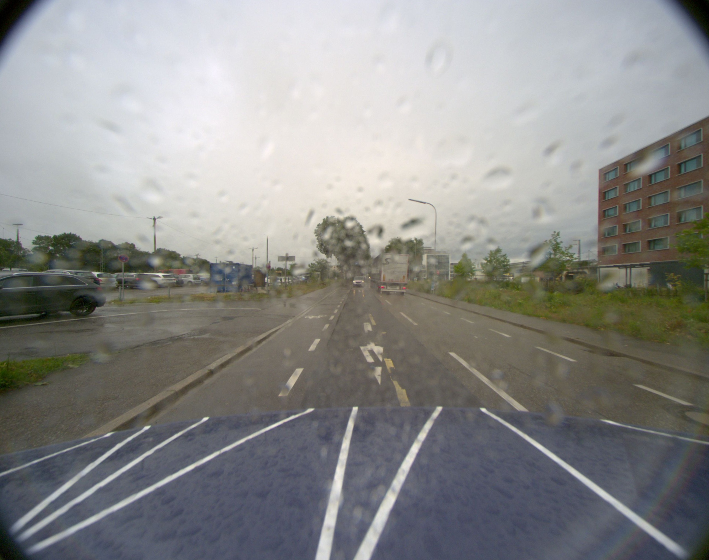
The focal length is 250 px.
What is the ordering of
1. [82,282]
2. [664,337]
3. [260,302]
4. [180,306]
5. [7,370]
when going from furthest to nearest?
[260,302] → [180,306] → [82,282] → [664,337] → [7,370]

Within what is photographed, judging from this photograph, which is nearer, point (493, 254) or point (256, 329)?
point (256, 329)

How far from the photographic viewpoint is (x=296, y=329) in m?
8.54

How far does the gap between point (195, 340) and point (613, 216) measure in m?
56.8

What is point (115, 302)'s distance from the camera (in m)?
13.1

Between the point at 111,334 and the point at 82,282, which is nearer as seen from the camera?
the point at 111,334

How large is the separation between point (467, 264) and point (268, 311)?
35.9 meters

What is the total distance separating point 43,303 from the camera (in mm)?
7488

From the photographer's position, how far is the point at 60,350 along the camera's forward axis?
5.36m

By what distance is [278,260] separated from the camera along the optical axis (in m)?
22.4

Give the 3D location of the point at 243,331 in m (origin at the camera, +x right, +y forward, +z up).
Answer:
(-3.52, 7.77, -1.51)

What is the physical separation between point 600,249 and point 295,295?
50.7m

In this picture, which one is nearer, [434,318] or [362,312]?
[434,318]

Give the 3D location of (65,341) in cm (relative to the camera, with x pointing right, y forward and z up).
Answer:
(-691, 593, -141)

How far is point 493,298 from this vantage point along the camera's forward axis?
1711 cm

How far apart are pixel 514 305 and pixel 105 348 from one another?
49.8ft

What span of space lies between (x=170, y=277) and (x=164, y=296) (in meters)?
10.5

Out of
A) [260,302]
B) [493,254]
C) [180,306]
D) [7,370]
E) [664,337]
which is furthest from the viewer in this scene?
[493,254]

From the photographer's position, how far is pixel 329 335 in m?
7.25

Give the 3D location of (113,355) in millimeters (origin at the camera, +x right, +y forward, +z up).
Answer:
(-5002, 5133, -1496)

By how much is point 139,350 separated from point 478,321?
10.4 meters

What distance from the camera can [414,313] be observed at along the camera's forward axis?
11.5 meters

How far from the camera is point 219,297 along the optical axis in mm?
16329
